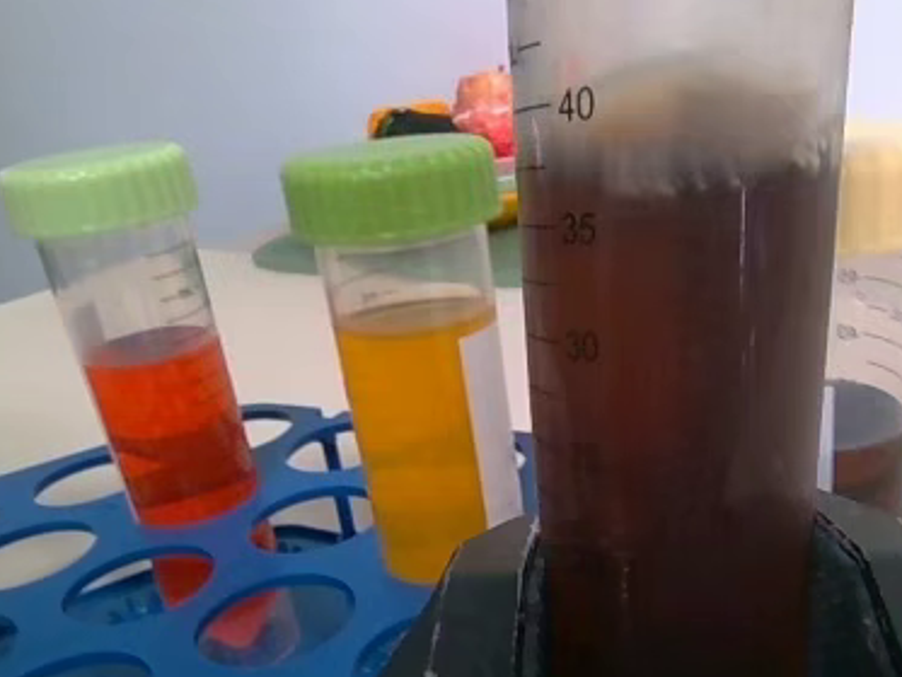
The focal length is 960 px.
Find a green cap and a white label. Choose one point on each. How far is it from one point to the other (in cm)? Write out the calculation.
Green cap: pixel (110, 189), depth: about 17.7 cm
White label: pixel (480, 349), depth: about 16.2 cm
Offset across the image: about 7.8 cm
Depth offset = 17.7 - 16.2 = 1.5 cm
Straight-line distance = sqrt(offset across the image^2 + depth offset^2) = sqrt(7.8^2 + 1.5^2) = 7.9 cm
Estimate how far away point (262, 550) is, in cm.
19.3
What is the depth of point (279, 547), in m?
0.212
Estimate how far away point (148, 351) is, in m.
0.192
